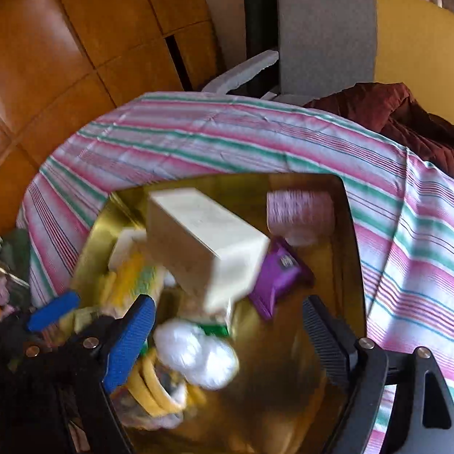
The gold tray has a depth from the camera of one hundred forty-eight millimetres.
The true width of the white carton is sixty-eight millimetres.
As for the purple wrapper at pixel (284, 269) and the white carton, the farther away is the purple wrapper.
The Euclidean distance from the white carton at pixel (211, 250) to the gold tray at pixel (280, 405) measures one hundred forty-eight millimetres.
